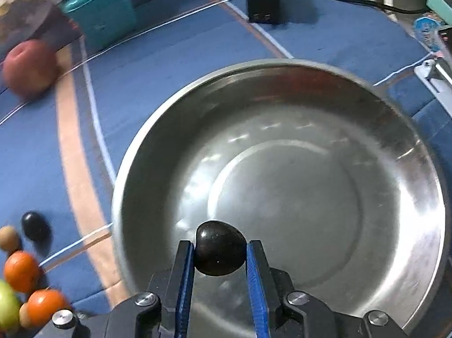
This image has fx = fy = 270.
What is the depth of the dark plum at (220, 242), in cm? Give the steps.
Physical span ≈ 2.5 cm
Edge pixels: (220, 221), (220, 276)
Span in pixels = 276 − 221 = 55 px
Depth = focal length × physical span / span in pixels = 270 × 2.5 / 55 = 12.3 cm
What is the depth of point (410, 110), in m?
0.20
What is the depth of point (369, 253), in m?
0.16
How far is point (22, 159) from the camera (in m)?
0.24
